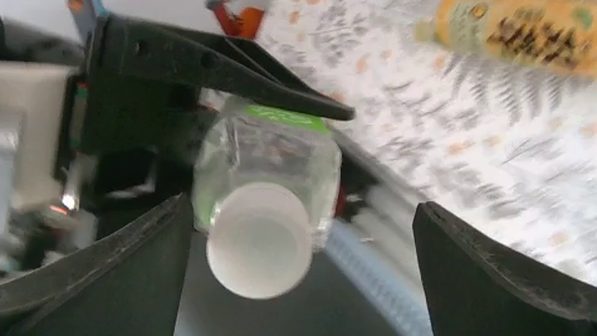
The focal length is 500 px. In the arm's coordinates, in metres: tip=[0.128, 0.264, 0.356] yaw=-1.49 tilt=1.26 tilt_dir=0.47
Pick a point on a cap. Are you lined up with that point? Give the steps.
Cap: at (259, 238)
Where the gripper would land if lowered straight down: (302, 208)
Error right in the picture ≈ -0.009 m
Error up in the picture ≈ -0.009 m
Picture right, in the arm's axes = (cos(yaw), sin(yaw)) = (cos(-1.49), sin(-1.49)) = (0.081, -0.997)
Picture up, in the arm's axes = (-sin(yaw), cos(yaw)) = (0.997, 0.081)
Move = error right × picture right + error up × picture up = -0.009 × (0.081, -0.997) + (-0.009) × (0.997, 0.081) = (-0.010, 0.008) m
New position = tip + move = (0.128, 0.264) + (-0.010, 0.008) = (0.118, 0.272) m
Distance to move = √((-0.010)² + 0.008²) = 0.013 m
Lined up (within 0.02 m)? 0.013 < 0.02, so yes
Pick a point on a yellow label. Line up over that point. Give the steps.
Yellow label: at (558, 33)
Where the gripper would land if lowered straight down: (302, 208)
Error right in the picture ≈ -0.026 m (measured in the arm's xy plane; from this camera angle, the point appears right of the landing spot)
Error up in the picture ≈ 0.152 m
Picture right, in the arm's axes = (cos(yaw), sin(yaw)) = (cos(-1.49), sin(-1.49)) = (0.081, -0.997)
Picture up, in the arm's axes = (-sin(yaw), cos(yaw)) = (0.997, 0.081)
Move = error right × picture right + error up × picture up = -0.026 × (0.081, -0.997) + 0.152 × (0.997, 0.081) = (0.149, 0.038) m
New position = tip + move = (0.128, 0.264) + (0.149, 0.038) = (0.277, 0.302) m
Distance to move = √(0.149² + 0.038²) = 0.154 m
Already lined up (within 0.02 m)? 0.154 ≥ 0.02, so no
